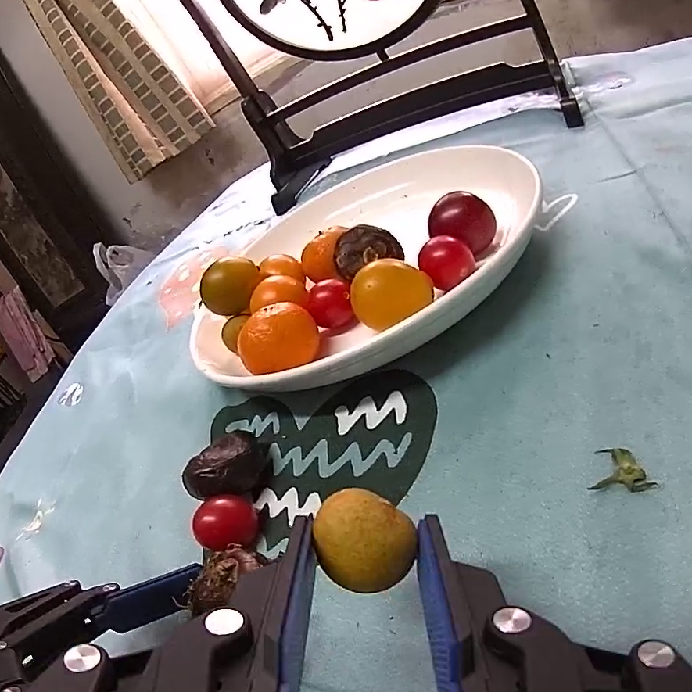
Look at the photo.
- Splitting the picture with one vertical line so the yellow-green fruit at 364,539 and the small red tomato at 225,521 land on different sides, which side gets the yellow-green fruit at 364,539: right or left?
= right
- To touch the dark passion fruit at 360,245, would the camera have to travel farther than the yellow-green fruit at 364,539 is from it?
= yes
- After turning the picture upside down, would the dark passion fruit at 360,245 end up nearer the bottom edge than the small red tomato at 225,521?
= yes
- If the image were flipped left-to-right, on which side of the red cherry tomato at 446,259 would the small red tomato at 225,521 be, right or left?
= right
